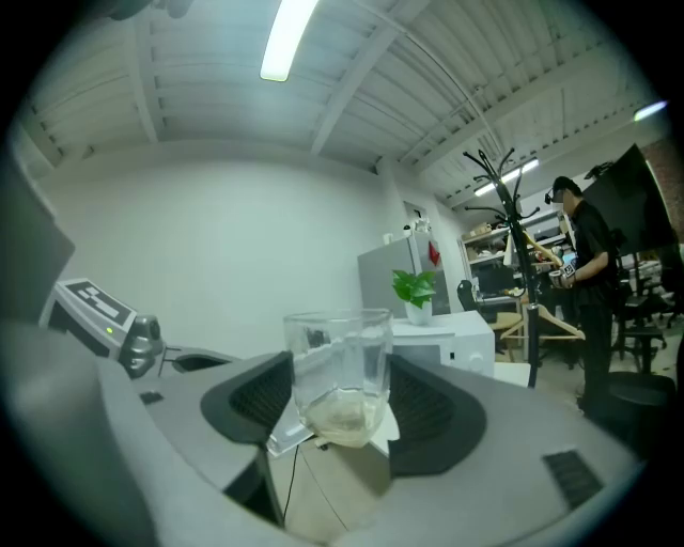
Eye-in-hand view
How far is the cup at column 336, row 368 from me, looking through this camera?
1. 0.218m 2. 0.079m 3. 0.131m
2
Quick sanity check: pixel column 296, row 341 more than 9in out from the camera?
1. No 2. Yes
1
